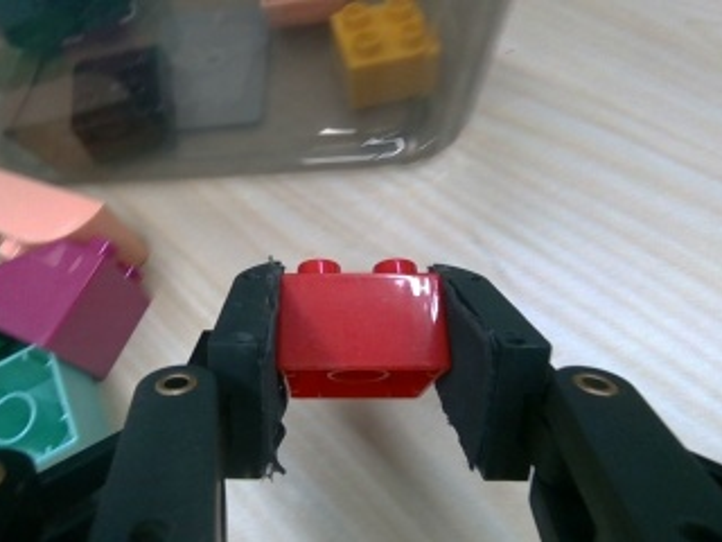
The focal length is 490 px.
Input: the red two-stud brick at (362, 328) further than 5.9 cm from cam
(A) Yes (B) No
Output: A
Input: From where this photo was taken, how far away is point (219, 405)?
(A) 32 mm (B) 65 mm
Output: B
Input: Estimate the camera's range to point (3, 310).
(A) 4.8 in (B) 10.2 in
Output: A
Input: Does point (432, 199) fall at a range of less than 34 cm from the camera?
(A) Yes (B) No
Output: A
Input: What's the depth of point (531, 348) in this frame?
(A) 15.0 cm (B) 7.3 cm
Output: B
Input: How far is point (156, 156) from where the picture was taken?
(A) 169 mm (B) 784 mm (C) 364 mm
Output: A
